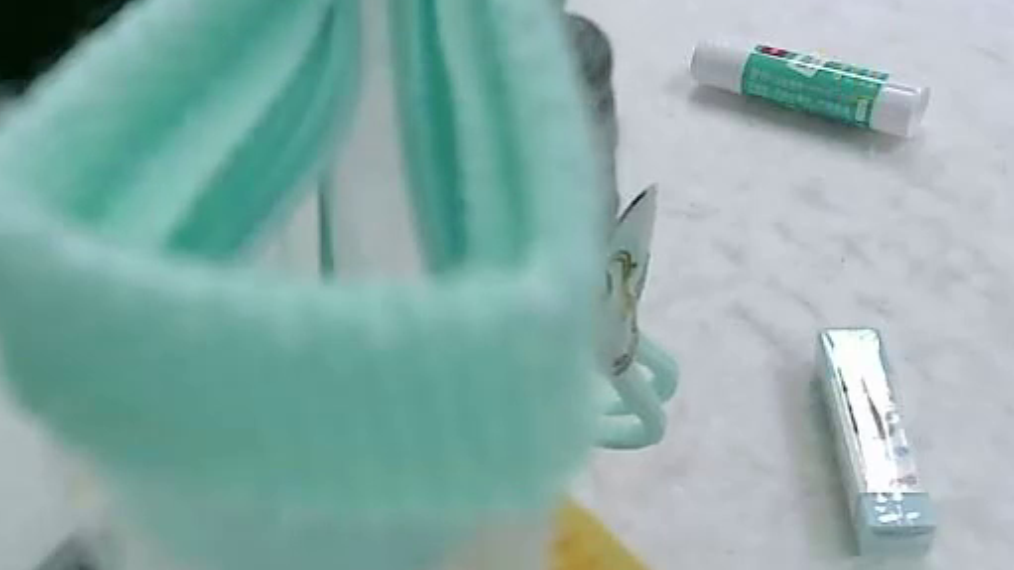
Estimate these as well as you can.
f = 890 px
How long is the glue stick near (808, 84) at its longest point? Give it in centimetres. Return JSON. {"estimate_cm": 8.2}
Quick one: is the glue stick near (808, 84) under 3.1 cm wide? Return JSON. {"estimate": true}
